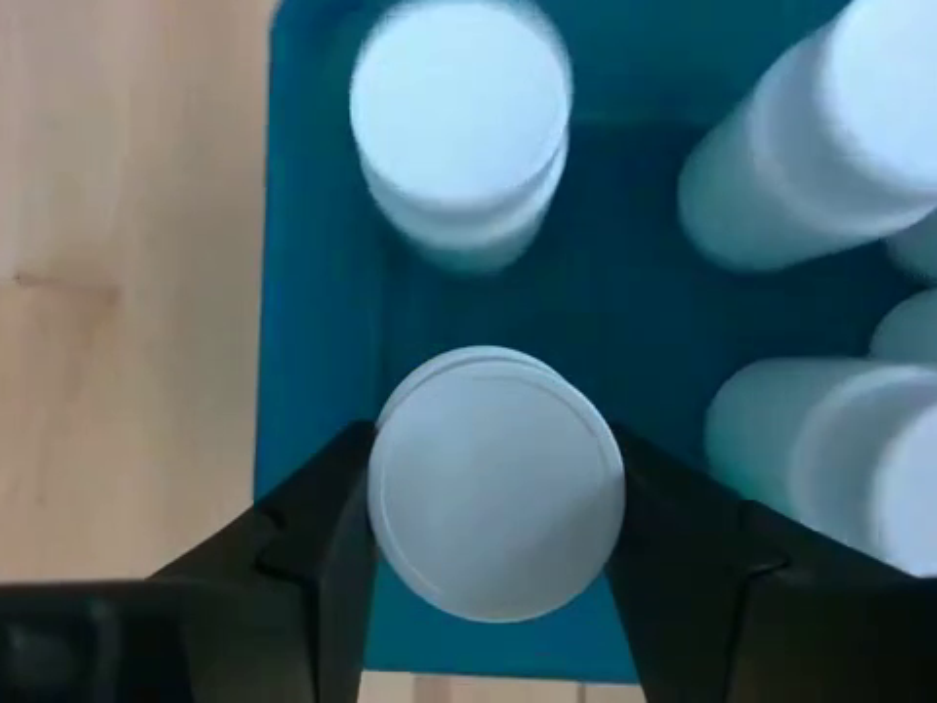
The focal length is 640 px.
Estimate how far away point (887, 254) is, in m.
0.166
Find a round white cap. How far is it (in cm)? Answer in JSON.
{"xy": [494, 469], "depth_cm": 9.0}
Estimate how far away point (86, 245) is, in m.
0.186
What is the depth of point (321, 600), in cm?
6.7
